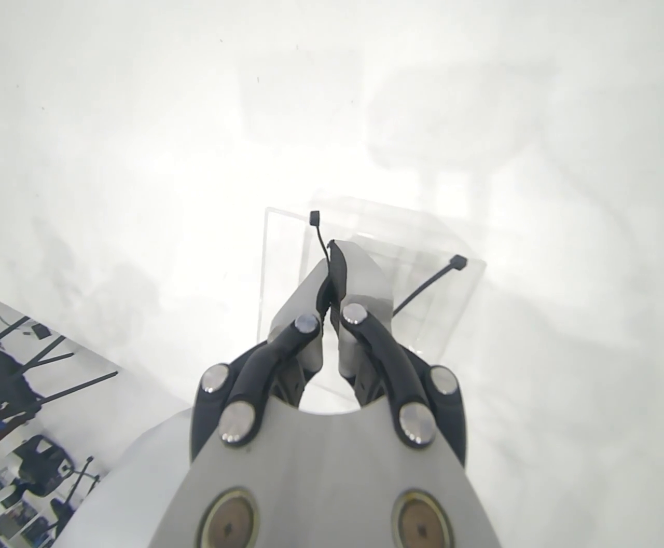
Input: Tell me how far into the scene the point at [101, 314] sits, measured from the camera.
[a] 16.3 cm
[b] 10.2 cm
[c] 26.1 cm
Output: c
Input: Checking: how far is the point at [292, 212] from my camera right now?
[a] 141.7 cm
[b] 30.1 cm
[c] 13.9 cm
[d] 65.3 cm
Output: c
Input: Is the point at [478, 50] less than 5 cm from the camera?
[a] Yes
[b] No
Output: b
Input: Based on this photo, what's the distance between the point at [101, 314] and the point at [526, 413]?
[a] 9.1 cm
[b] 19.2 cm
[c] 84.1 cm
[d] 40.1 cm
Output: d
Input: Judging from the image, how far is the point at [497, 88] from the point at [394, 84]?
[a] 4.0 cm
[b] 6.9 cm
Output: a
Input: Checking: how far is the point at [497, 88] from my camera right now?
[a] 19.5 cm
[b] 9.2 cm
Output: b
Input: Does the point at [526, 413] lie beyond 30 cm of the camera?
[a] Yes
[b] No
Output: b
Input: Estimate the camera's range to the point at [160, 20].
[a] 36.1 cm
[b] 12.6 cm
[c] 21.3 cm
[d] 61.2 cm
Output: b
